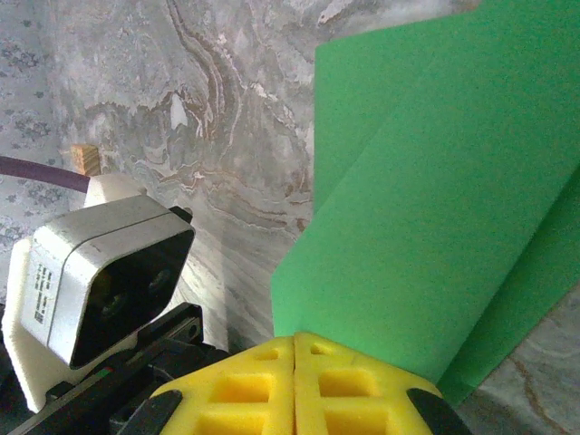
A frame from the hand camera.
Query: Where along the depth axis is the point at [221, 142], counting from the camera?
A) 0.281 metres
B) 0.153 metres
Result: B
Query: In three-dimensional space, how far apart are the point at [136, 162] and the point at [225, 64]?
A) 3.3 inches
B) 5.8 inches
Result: B
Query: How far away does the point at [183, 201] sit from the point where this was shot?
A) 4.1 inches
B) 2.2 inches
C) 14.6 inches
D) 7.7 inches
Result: D
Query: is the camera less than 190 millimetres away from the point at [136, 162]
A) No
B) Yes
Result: A
